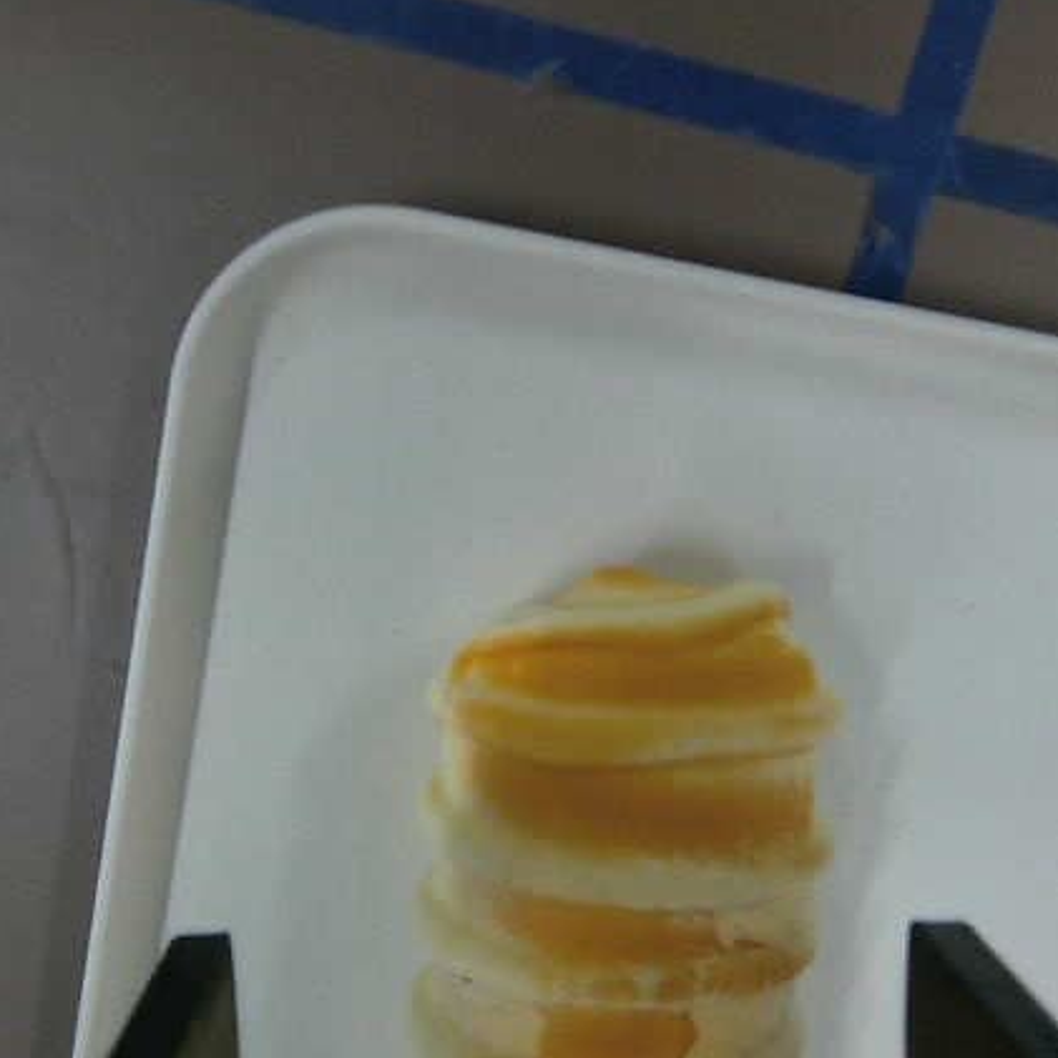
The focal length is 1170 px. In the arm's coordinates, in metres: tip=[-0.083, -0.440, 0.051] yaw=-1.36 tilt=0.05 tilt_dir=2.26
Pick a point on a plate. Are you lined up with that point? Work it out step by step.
Plate: pixel (1016, 526)
Spot straight below the gripper: (561, 925)
Offset right in the picture ≈ 0.080 m
Offset up in the picture ≈ 0.051 m
Picture right, in the arm's axes = (cos(yaw), sin(yaw)) = (cos(-1.36), sin(-1.36)) = (0.209, -0.978)
Picture up, in the arm's axes = (-sin(yaw), cos(yaw)) = (0.978, 0.209)
Move = offset right × picture right + offset up × picture up = 0.080 × (0.209, -0.978) + 0.051 × (0.978, 0.209) = (0.067, -0.068) m
New position = tip + move = (-0.083, -0.440) + (0.067, -0.068) = (-0.016, -0.508) m
Length of the move = √(0.067² + (-0.068)²) = 0.095 m
Lined up (within 0.02 m)? 0.095 ≥ 0.02, so no
